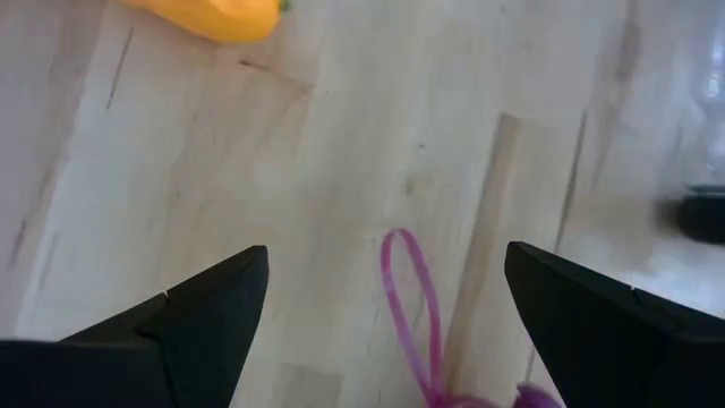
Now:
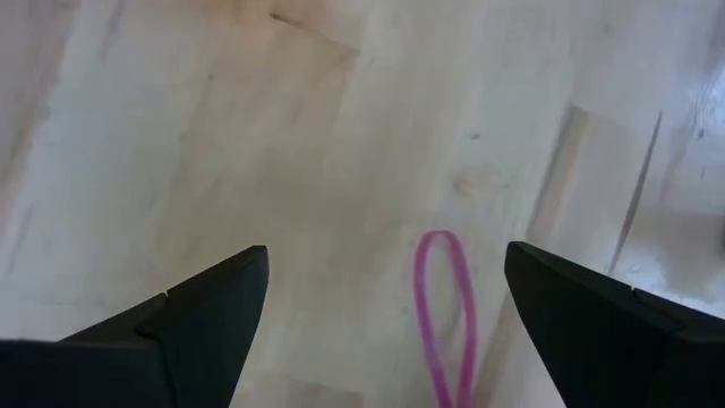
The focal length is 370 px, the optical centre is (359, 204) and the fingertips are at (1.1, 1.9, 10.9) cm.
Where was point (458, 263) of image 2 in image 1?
[416, 256]
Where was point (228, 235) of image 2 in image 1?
[219, 243]
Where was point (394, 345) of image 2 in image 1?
[366, 328]
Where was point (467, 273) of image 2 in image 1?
[424, 263]
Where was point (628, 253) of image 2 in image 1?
[569, 236]
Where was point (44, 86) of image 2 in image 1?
[65, 135]
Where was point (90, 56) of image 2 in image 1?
[99, 108]
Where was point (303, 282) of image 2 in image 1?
[285, 279]
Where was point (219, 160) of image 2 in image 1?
[206, 183]
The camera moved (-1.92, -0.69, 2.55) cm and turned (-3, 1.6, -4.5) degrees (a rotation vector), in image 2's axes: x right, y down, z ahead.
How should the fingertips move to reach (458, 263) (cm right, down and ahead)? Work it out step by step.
Same point in image 1: (416, 256)
Lens distortion: small
Without the rotation = (416, 256) rotated by (3, -1.6, 4.5) degrees = (402, 240)
Disparity in x = 402 − 458 = -56 px
Pixels from centre = 402 − 359 = 43 px
Depth = (focal length × move right − pixels from centre × move ahead) / disparity = (370 × (-1.92) − 43 × 2.55) / (-56) = (-710.4 − 109.65) / (-56) = -820.05 / (-56) = 14.6 cm
Right of the camera = (x − centre x) × depth / focal length = (458 − 359) × 14.6 / 370 = 3.9 cm
Down from the camera = (y − centre y) × depth / focal length = (263 − 204) × 14.6 / 370 = 2.3 cm
From the fingertips = (right, down, depth) − fingertips = (3.9, 2.3, 14.6) − (1.1, 1.9, 10.9) = (2.8, 0.4, 3.7) cm
Would closing now pinch that exact spot? no
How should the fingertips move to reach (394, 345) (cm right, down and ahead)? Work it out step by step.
Same point in image 1: (366, 328)
Lens distortion: small
Without the rotation = (366, 328) rotated by (3, -1.6, 4.5) degrees = (347, 307)
Disparity in x = 347 − 394 = -47 px
Pixels from centre = 347 − 359 = -12 px
Depth = (focal length × move right − pixels from centre × move ahead) / disparity = (370 × (-1.92) − (-12) × 2.55) / (-47) = (-710.4 − (-30.6)) / (-47) = -679.8 / (-47) = 14.5 cm
Right of the camera = (x − centre x) × depth / focal length = (394 − 359) × 14.5 / 370 = 1.4 cm
Down from the camera = (y − centre y) × depth / focal length = (345 − 204) × 14.5 / 370 = 5.5 cm
From the fingertips = (right, down, depth) − fingertips = (1.4, 5.5, 14.5) − (1.1, 1.9, 10.9) = (0.3, 3.6, 3.6) cm
Would closing now pinch that exact spot? no
